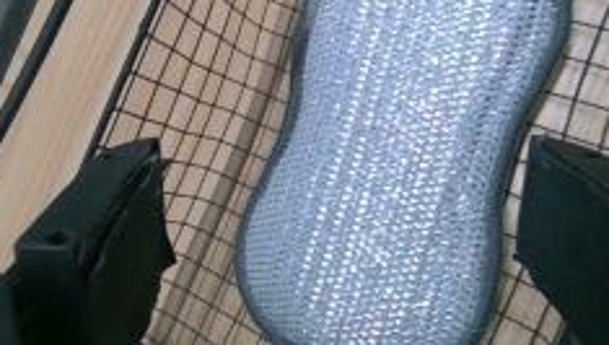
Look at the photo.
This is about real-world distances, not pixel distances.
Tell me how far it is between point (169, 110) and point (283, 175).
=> Approx. 7.6cm
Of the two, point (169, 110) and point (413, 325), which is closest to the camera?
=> Point (413, 325)
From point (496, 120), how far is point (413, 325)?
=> Approx. 7.5cm
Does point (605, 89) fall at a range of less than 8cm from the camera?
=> No
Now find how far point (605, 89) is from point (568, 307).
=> Approx. 12.8cm
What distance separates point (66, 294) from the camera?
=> Approx. 6.9cm
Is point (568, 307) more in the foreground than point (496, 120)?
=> Yes
